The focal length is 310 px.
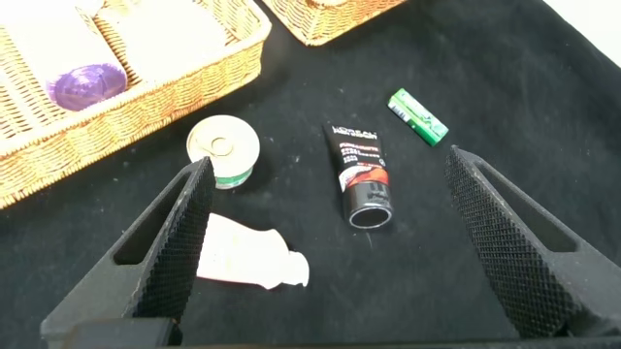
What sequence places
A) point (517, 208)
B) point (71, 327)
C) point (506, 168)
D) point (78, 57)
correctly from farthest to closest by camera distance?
point (506, 168) > point (78, 57) > point (517, 208) > point (71, 327)

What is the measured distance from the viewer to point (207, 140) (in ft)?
0.95

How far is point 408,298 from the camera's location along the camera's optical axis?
12.06 inches

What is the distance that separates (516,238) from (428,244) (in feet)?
0.90

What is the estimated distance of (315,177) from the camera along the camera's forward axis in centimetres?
34.2

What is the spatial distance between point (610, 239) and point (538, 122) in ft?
0.60

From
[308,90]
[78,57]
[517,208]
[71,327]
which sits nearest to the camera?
[71,327]

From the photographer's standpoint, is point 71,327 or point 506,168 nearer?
point 71,327

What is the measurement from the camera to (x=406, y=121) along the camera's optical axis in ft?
1.32

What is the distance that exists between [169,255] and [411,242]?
29.9 centimetres

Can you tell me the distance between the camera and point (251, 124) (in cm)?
35.0

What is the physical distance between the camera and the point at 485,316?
318 millimetres

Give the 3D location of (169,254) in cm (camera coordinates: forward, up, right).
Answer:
(8.1, -2.1, -3.5)

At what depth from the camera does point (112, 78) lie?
28.2cm

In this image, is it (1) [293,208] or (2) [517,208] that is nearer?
(2) [517,208]

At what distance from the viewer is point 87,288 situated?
0.07 metres

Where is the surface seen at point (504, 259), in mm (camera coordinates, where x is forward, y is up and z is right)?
(90, -25, 58)

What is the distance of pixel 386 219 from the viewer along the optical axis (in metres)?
0.31

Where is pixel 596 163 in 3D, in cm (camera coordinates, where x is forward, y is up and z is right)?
(46.4, 1.5, 43.6)

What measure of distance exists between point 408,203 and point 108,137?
31.1 cm

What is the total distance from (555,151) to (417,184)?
0.828ft

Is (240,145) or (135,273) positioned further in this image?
(240,145)

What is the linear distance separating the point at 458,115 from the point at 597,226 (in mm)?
230
